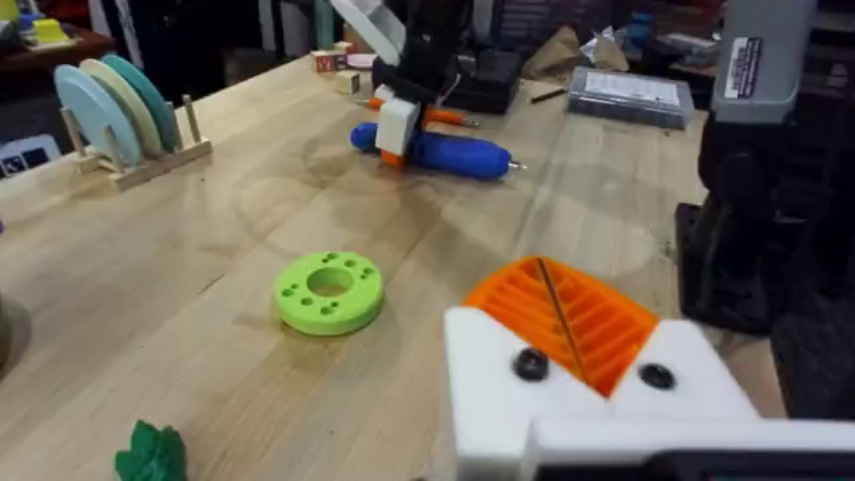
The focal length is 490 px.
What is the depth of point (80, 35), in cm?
141.5
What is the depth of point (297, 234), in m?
0.486
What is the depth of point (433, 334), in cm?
38.5
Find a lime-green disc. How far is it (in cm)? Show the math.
Position in the image: (327, 289)
Edge pixels: (274, 293), (382, 293)
Apparent size = 382 - 274 = 108 px
Physical size ≈ 8.5 cm
Depth = focal length × physical size / apparent size = 490 × 8.5 / 108 = 38.6 cm
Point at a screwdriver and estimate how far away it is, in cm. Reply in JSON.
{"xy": [446, 114], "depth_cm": 74.9}
